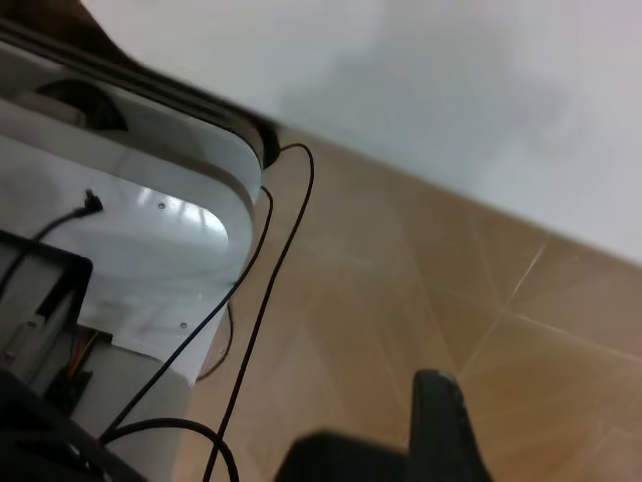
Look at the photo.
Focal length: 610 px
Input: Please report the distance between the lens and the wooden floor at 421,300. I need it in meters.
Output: 1.349
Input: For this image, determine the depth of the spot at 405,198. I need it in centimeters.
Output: 124.0
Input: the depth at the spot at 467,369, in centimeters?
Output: 143.7
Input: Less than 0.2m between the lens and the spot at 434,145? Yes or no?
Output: no
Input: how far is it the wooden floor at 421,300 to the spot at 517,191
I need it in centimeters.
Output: 97.8
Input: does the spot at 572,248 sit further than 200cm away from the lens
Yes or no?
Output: no
